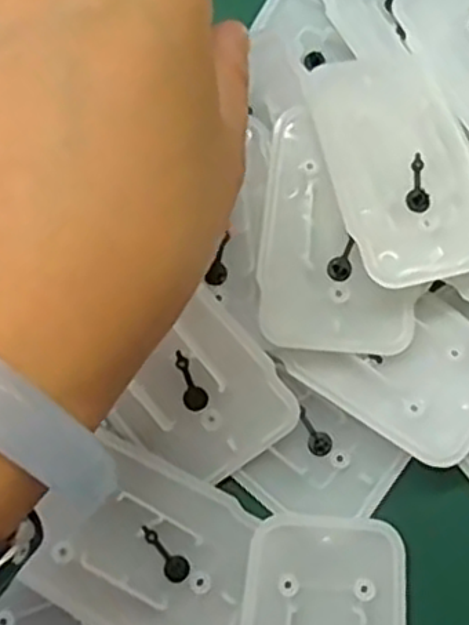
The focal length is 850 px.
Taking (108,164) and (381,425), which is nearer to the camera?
(108,164)

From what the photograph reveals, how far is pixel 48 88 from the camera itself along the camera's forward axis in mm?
152

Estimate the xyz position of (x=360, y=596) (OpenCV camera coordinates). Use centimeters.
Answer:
(3.4, 7.6, 23.0)

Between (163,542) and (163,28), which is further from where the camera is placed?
(163,542)

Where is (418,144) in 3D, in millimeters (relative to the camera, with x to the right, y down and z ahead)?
(52, -47, 234)

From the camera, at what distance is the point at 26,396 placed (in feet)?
0.471

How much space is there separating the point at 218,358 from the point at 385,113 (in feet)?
0.273

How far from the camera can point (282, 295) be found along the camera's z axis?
0.232 metres

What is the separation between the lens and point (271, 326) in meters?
0.231

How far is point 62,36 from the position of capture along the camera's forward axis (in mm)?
154

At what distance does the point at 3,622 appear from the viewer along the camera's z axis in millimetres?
232

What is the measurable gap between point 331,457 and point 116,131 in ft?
0.407

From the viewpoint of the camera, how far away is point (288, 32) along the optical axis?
0.266 metres

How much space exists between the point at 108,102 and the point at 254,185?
90 millimetres

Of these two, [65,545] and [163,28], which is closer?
[163,28]

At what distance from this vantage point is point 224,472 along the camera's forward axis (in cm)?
23.7

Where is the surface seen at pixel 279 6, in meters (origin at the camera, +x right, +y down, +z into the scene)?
(0.014, -0.099, 0.267)

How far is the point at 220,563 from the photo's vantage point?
0.234 metres

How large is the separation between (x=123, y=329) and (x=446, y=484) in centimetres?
12.2
